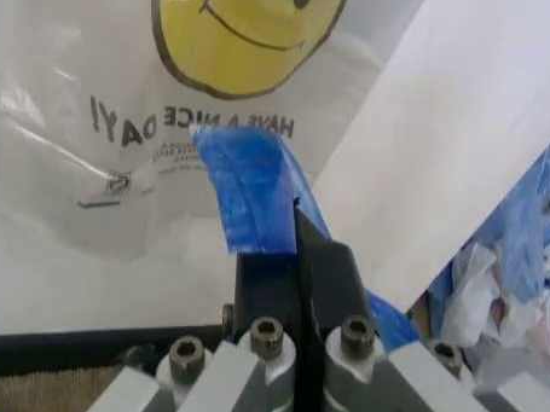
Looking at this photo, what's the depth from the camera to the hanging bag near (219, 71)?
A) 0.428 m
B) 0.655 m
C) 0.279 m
C) 0.279 m
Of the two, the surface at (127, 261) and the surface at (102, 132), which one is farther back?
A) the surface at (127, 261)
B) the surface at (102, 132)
A) the surface at (127, 261)
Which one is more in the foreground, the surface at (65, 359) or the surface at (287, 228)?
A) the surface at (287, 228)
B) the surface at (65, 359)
A) the surface at (287, 228)
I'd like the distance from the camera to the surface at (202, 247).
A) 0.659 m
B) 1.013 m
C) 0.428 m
C) 0.428 m
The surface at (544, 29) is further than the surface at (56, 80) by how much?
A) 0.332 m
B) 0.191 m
B) 0.191 m
